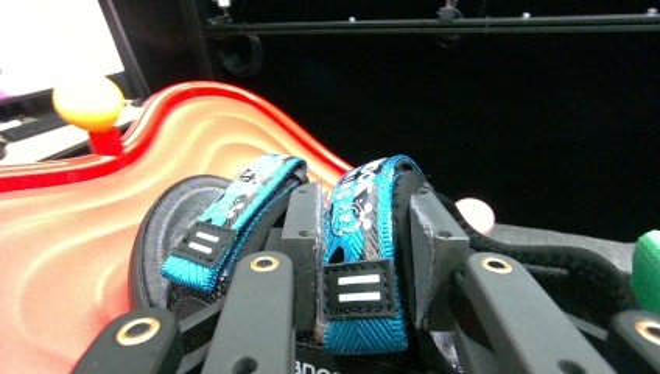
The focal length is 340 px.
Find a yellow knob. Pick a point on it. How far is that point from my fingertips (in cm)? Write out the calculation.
Where the fingertips would meet: pixel (360, 206), depth ≈ 11.2 cm
Yellow knob: pixel (87, 102), depth ≈ 18.2 cm
Ahead = object depth − fingertip depth = 18.2 − 11.2 = 7.0 cm
Right of the fingertips ≈ -14.2 cm
Down from the fingertips ≈ -5.2 cm
Total distance = √(ahead² + right² + down²) = √(7.0² + (-14.2)² + (-5.2)²) = 16.7 cm
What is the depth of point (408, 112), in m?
1.356
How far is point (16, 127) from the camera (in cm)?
144.7
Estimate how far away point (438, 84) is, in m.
1.253
